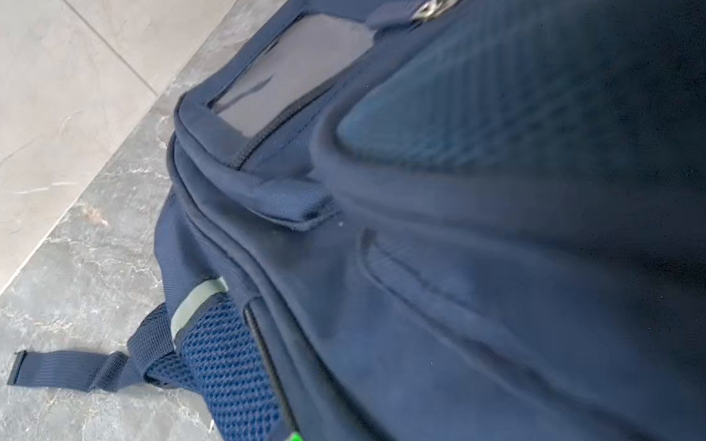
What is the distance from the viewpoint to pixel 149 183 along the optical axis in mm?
335

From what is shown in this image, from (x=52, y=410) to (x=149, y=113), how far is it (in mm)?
249

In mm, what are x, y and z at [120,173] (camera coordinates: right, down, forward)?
(-209, -40, 360)

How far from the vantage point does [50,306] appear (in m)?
0.316

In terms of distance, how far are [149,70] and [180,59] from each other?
37 mm

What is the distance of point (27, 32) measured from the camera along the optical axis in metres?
0.368

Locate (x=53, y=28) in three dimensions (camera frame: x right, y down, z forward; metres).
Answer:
(-0.287, -0.173, 0.381)

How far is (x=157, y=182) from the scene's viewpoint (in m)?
0.332

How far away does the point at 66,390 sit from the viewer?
26.9cm

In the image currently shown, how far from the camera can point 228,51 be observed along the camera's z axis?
371 mm

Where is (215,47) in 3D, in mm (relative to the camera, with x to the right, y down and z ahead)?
(-128, -148, 385)

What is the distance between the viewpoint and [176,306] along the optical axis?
0.607 feet

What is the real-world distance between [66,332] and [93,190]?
129 mm

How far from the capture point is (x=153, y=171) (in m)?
0.340

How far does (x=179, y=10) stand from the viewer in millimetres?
450
